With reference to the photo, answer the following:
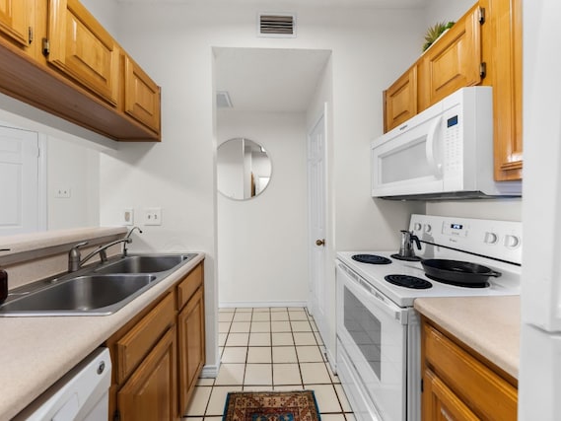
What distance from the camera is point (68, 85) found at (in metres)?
1.04

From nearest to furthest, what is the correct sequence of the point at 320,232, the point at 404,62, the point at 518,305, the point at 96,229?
the point at 518,305 → the point at 96,229 → the point at 404,62 → the point at 320,232

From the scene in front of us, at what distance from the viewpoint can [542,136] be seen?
42 centimetres

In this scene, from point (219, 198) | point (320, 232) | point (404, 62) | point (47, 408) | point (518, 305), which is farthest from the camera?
point (219, 198)

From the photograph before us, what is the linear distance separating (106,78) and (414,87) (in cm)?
165

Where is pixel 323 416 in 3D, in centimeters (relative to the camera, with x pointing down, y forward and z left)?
(117, 159, -24)

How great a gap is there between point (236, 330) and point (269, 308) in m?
0.67

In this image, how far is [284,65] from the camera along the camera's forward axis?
2.23m

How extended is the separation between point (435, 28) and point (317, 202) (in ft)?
5.01

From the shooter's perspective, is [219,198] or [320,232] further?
[219,198]

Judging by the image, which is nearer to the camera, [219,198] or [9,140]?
[9,140]

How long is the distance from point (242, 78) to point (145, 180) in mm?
1247

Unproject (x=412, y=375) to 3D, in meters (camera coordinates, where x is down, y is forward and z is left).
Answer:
(0.62, 1.07, -0.49)

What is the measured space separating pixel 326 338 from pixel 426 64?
2003 millimetres

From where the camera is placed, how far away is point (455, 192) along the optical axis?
4.35 ft

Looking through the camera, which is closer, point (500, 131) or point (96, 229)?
point (500, 131)

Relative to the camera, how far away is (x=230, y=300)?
10.6 ft

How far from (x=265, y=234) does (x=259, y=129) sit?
1.22 m

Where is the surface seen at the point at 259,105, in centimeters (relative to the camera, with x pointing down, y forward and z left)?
(-115, 303, 23)

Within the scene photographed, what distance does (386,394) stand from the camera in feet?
3.86

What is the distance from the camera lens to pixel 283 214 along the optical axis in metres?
3.26

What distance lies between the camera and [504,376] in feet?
2.35

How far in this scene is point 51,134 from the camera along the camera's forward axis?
4.65ft
